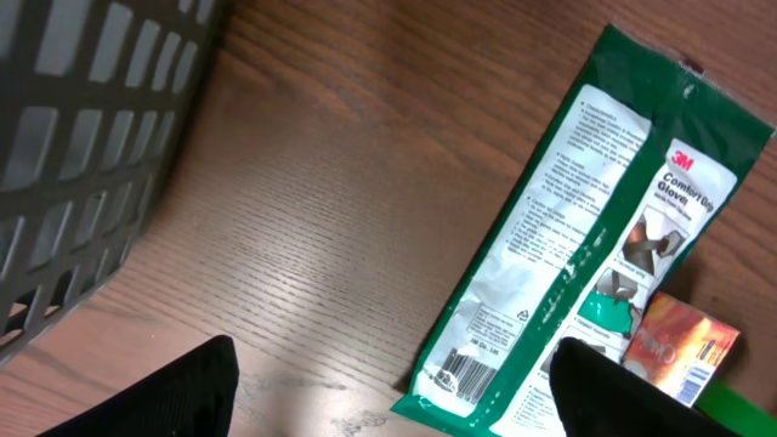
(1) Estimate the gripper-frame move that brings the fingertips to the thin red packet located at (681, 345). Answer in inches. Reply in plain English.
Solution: The fingertips will meet the thin red packet located at (681, 345) after a gripper-frame move of 7.1 inches right, 4.1 inches down and 4.4 inches forward.
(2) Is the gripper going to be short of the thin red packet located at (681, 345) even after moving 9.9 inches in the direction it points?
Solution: no
